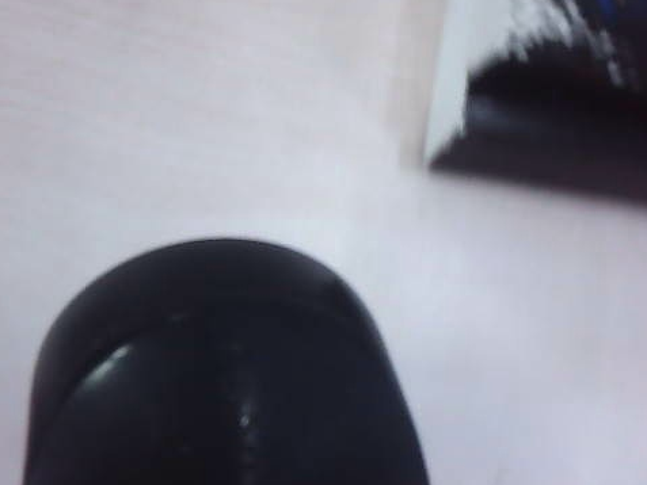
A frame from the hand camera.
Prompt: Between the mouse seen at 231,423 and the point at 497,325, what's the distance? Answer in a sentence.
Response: The actual distance between the mouse seen at 231,423 and the point at 497,325 is close to 11 centimetres.

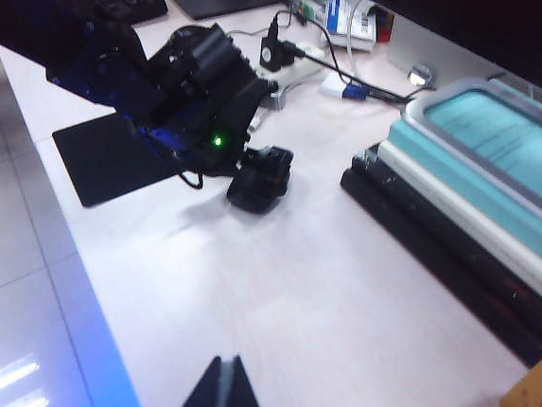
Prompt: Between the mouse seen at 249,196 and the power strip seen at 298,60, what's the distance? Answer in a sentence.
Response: The actual distance between the mouse seen at 249,196 and the power strip seen at 298,60 is close to 33 centimetres.

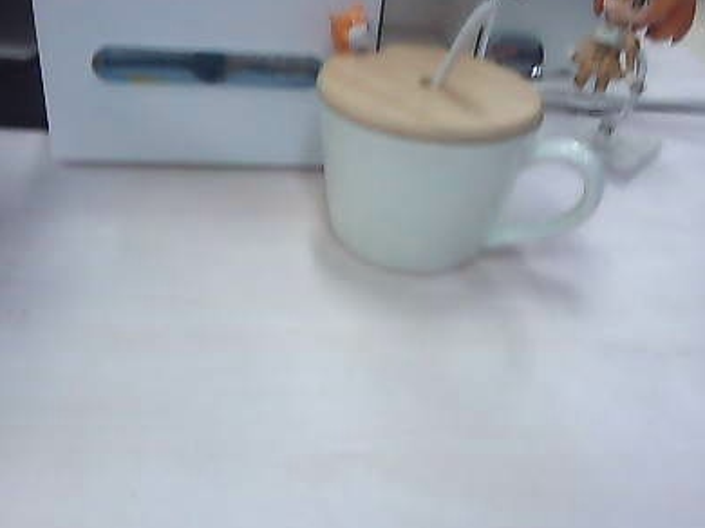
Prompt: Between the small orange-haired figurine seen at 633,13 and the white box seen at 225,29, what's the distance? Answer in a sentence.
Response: The actual distance between the small orange-haired figurine seen at 633,13 and the white box seen at 225,29 is close to 23 centimetres.

